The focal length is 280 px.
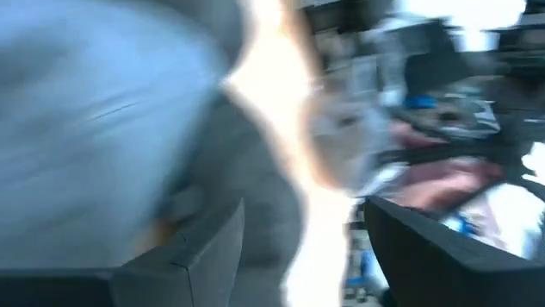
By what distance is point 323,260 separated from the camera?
447mm

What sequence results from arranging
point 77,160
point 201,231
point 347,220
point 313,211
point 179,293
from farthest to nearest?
1. point 347,220
2. point 313,211
3. point 77,160
4. point 201,231
5. point 179,293

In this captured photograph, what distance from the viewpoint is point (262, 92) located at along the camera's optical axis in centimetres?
36.8

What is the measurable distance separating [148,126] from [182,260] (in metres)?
0.102

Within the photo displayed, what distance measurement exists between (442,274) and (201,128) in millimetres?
147

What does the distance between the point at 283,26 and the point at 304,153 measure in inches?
8.39

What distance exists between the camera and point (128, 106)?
138 mm

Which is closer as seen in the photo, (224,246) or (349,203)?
(224,246)

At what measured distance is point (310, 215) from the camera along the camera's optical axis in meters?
0.433

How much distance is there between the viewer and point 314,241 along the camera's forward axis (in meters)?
0.432

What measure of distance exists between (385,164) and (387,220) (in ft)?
2.004

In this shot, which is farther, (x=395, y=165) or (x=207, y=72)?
(x=395, y=165)

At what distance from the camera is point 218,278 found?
7.6 centimetres

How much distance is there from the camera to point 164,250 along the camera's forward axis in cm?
6.6

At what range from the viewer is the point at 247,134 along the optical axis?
0.190 m

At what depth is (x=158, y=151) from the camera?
148 millimetres

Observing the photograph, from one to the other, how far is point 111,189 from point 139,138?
0.093 feet

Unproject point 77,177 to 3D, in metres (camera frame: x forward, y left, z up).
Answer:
(0.115, 0.081, -0.010)

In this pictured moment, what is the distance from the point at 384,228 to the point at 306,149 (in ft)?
1.220

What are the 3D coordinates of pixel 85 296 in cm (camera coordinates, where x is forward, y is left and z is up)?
(3.6, 2.4, -1.9)

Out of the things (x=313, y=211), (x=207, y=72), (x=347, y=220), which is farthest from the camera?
(x=347, y=220)
